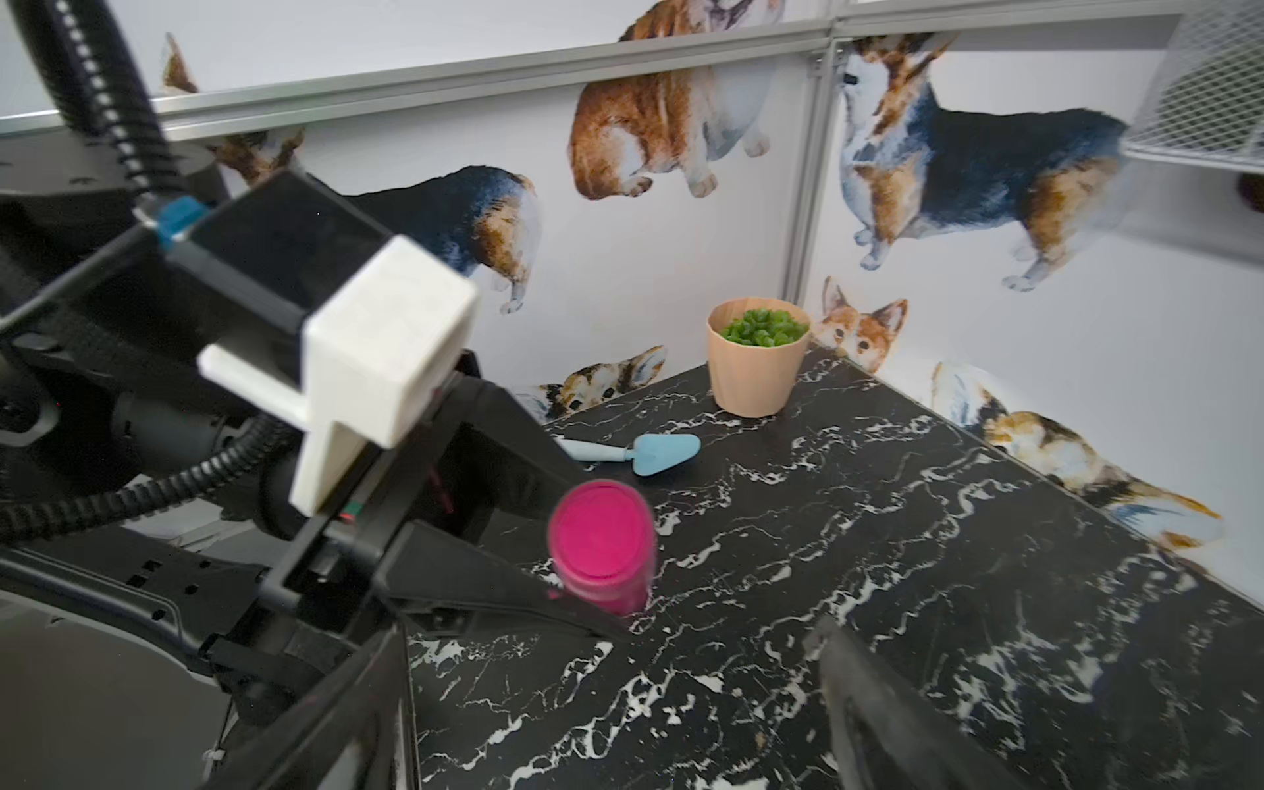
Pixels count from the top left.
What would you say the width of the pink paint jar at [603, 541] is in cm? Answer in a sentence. A gripper closing on the pink paint jar at [603, 541] needs an opening of about 2.9cm.
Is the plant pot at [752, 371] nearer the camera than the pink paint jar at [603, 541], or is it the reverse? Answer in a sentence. Measured from the camera, the closer of the plant pot at [752, 371] and the pink paint jar at [603, 541] is the pink paint jar.
